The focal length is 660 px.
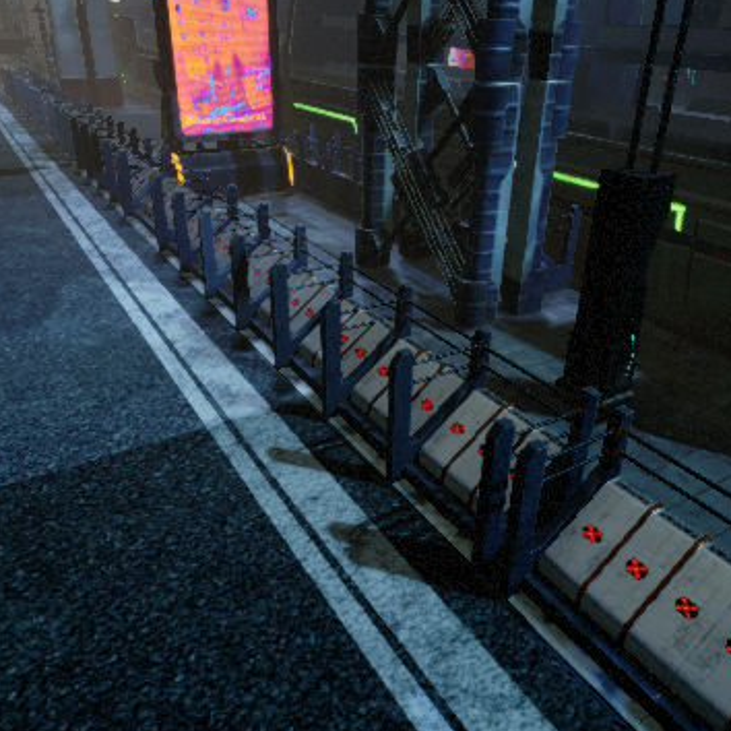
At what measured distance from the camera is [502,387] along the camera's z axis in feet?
24.4

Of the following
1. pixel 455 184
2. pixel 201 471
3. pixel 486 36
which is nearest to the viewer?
pixel 201 471

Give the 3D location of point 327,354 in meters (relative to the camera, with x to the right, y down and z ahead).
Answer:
(-0.37, -0.11, 6.41)

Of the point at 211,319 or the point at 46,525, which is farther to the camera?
the point at 211,319

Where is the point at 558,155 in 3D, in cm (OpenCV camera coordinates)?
(293, -318, 992)

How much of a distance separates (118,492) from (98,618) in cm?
136

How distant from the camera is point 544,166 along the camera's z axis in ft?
26.7

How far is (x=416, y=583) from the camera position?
490 centimetres

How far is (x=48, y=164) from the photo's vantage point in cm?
1735

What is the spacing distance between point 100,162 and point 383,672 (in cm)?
1366

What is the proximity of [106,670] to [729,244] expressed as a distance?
789 centimetres

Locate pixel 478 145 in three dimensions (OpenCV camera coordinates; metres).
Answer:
(1.32, -2.58, 7.67)

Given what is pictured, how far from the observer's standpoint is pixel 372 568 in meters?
5.02

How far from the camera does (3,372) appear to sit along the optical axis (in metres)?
7.59

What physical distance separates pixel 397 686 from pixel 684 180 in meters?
7.11

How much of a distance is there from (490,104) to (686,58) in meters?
3.52

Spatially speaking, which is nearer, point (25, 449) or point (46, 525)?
point (46, 525)

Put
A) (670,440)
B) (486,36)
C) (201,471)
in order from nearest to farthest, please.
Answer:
(201,471) < (670,440) < (486,36)

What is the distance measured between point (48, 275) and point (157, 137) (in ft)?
41.1

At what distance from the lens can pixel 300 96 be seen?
653 inches

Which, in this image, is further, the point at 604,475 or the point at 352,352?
the point at 352,352

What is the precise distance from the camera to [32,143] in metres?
19.8

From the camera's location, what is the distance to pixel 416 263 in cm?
1102
